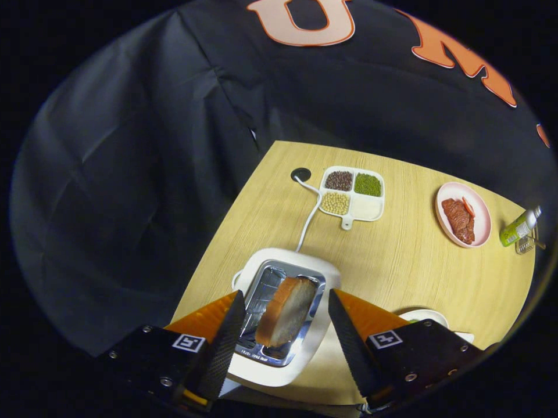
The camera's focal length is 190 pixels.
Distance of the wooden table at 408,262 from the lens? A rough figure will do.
32 centimetres
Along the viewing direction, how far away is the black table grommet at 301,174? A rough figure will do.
52 centimetres
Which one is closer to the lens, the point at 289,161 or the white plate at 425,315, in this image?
The white plate at 425,315
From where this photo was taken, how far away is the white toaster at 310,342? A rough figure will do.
15 centimetres
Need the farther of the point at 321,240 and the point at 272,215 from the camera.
The point at 272,215
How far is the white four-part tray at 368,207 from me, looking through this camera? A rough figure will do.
40 centimetres
